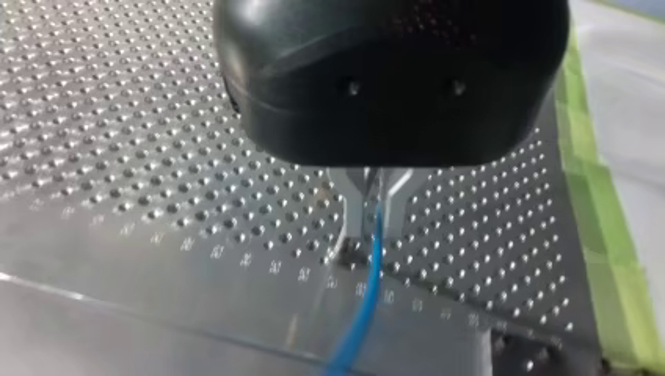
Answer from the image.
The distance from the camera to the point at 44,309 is 27 centimetres.
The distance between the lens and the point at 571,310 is 35 centimetres.
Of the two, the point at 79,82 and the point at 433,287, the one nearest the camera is the point at 433,287.
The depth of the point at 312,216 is 35 centimetres.
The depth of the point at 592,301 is 36 centimetres.
